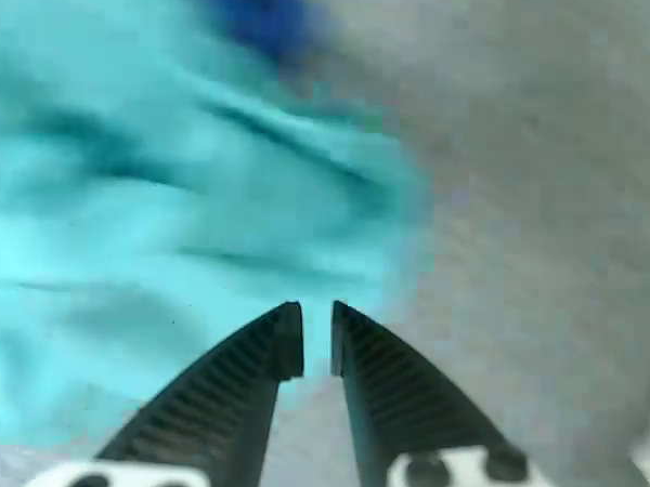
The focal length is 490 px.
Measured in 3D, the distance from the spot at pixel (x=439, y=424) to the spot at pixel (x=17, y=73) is 17 cm.
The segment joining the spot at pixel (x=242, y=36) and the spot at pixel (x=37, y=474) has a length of 20 cm.
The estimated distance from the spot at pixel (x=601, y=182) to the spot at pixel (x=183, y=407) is 15 cm.
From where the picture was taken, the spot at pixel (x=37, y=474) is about 21 cm away.
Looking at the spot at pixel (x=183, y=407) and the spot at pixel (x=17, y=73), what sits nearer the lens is the spot at pixel (x=183, y=407).
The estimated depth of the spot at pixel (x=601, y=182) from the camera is 17 cm.
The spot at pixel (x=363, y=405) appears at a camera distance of 10 cm.
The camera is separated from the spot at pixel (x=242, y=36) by 16 cm.
